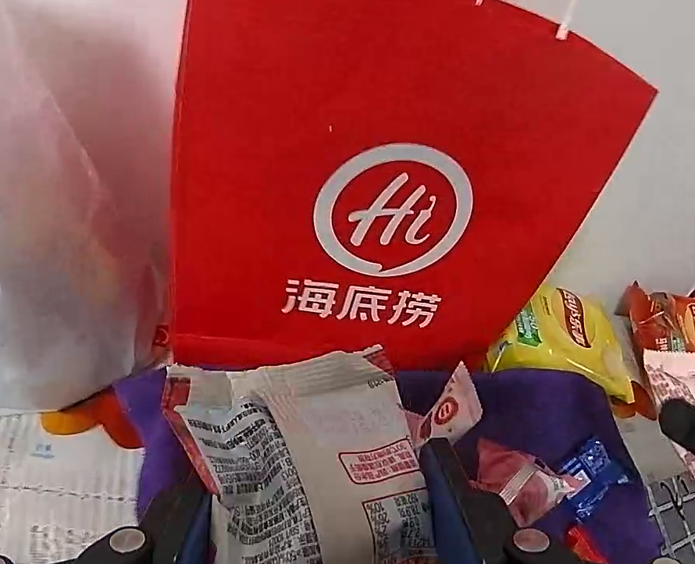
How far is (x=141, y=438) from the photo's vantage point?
0.817ft

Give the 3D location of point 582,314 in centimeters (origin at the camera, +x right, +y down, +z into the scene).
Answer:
(23.1, 2.8, 43.1)

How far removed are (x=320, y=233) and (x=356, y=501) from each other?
0.174 m

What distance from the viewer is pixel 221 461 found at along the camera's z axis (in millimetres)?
91

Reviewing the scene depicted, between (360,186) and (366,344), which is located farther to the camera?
(366,344)

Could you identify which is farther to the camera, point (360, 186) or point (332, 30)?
point (360, 186)

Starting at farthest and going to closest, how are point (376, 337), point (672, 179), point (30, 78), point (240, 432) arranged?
point (672, 179), point (376, 337), point (30, 78), point (240, 432)

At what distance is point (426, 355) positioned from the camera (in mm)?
325

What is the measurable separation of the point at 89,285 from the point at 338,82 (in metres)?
0.163

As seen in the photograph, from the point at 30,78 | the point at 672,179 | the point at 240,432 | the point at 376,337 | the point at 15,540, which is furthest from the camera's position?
the point at 672,179

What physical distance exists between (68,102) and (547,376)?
0.406 metres

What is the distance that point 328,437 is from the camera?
0.099 m

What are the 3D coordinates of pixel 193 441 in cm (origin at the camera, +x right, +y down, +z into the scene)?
(-3.2, 3.3, 9.1)

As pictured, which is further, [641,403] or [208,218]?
[641,403]

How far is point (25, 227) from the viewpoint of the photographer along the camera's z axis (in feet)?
0.563

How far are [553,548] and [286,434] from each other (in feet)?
0.192

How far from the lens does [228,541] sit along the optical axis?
8.1 cm

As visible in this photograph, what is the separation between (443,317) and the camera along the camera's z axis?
0.303 metres

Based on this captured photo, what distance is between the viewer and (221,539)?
8.1 centimetres

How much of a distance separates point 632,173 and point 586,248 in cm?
9.6

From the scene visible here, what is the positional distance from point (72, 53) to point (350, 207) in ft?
0.647

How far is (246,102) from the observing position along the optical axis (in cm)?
18.9

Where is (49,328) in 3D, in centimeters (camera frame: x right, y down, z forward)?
(-15.3, 2.1, 21.3)
